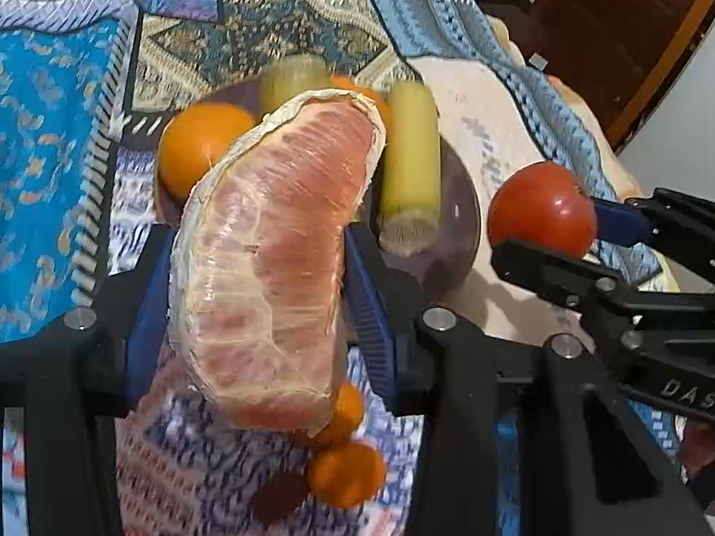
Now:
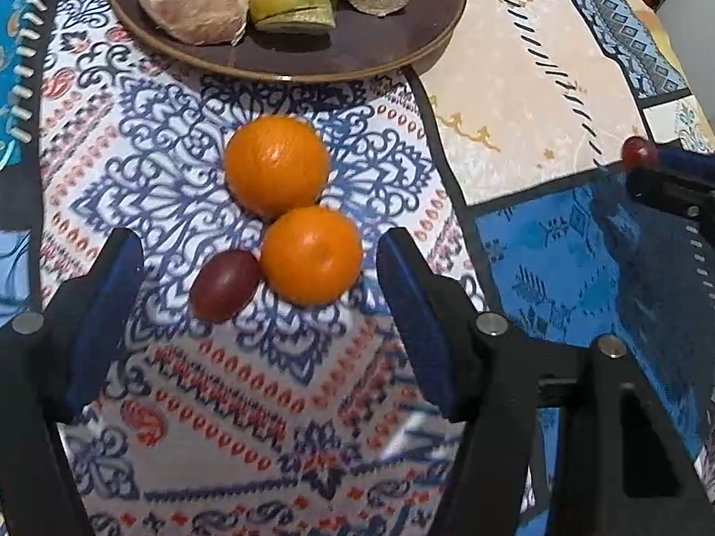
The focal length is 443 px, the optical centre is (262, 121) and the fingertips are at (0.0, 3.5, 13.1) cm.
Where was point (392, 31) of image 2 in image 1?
[417, 274]
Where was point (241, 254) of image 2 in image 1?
[291, 477]
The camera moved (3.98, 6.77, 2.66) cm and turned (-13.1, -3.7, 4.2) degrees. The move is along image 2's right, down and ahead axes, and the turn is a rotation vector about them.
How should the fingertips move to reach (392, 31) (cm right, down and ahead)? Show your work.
Same point in image 1: (417, 274)
Lens distortion: too large to triangulate
Depth by eye ≈ 20.1 cm
Right of the camera ≈ 6.2 cm
Down from the camera ≈ -4.3 cm
Offset = (right, down, depth) − fingertips = (6.2, -4.3, 20.1) − (0.0, 3.5, 13.1) = (6.2, -7.8, 7.0) cm
If I closed now, would that point be between the fingertips? no
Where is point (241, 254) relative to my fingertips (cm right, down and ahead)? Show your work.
Same point in image 1: (291, 477)
Lens distortion: too large to triangulate
Depth by eye ≈ 14.3 cm
Right of the camera = (x − centre x) × depth ÷ focal length = (241 − 262) × 14.3 ÷ 443 = -0.7 cm
Down from the camera = (y − centre y) × depth ÷ focal length = (254 − 121) × 14.3 ÷ 443 = 4.3 cm
Offset = (right, down, depth) − fingertips = (-0.7, 4.3, 14.3) − (0.0, 3.5, 13.1) = (-0.7, 0.8, 1.2) cm
If I closed now, would that point be between the fingertips? maybe
